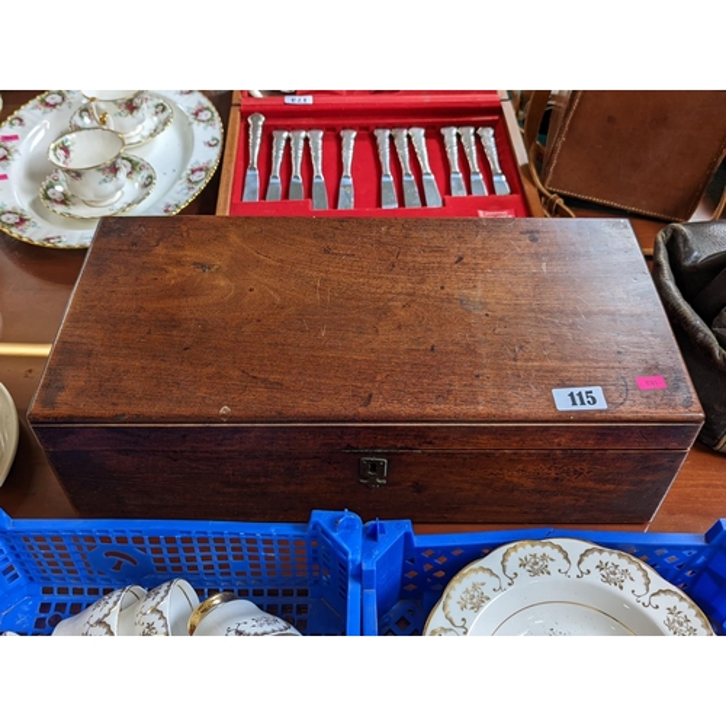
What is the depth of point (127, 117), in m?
1.278
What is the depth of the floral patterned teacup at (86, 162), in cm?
110.4
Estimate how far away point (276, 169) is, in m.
1.232
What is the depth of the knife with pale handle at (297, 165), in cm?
124.8
